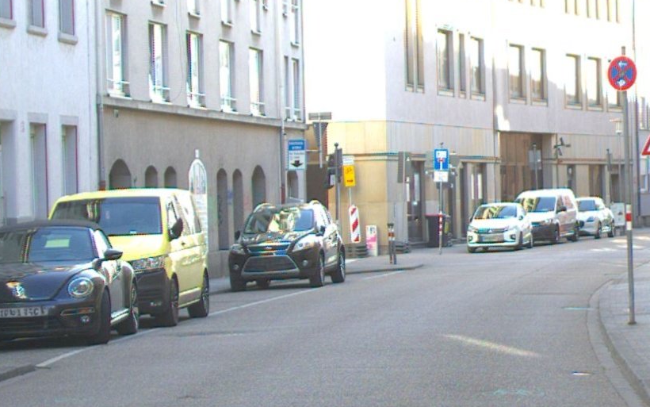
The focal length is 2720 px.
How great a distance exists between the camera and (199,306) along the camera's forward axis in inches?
1447

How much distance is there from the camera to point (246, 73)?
60607 millimetres

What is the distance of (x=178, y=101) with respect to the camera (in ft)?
174

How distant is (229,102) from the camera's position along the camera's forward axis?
57884mm

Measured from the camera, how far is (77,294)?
31198 millimetres

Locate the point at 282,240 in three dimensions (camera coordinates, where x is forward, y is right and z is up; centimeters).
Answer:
(5297, -83, -71)

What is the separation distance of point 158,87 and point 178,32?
280cm

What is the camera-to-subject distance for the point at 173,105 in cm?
5319

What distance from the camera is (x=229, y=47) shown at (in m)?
58.6

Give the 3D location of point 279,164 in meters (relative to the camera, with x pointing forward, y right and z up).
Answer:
(64.98, -1.09, 0.92)

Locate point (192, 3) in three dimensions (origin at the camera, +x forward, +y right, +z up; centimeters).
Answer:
(5525, -268, 403)

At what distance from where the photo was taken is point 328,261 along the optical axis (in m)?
52.9

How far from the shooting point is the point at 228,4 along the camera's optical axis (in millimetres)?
58751

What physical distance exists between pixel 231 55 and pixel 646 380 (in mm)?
36117
